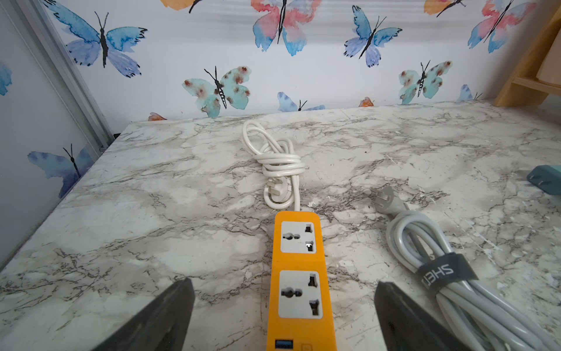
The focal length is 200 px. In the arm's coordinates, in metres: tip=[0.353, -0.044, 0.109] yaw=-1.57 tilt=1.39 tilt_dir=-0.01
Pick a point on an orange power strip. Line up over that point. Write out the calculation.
Orange power strip: pixel (301, 274)
Going straight down, the gripper lands at: (282, 341)
Error right in the picture ≈ 0.016 m
Error up in the picture ≈ 0.044 m
Picture right, in the arm's axes = (cos(yaw), sin(yaw)) = (cos(-1.57), sin(-1.57)) = (0.001, -1.000)
Picture up, in the arm's axes = (-sin(yaw), cos(yaw)) = (1.000, 0.001)
Move = error right × picture right + error up × picture up = 0.016 × (0.001, -1.000) + 0.044 × (1.000, 0.001) = (0.044, -0.016) m
Target = tip + move = (0.353, -0.044) + (0.044, -0.016) = (0.397, -0.060) m
Length of the move = √(0.044² + (-0.016)²) = 0.047 m
Lined up before the move (within 0.02 m)? 0.047 ≥ 0.02, so no
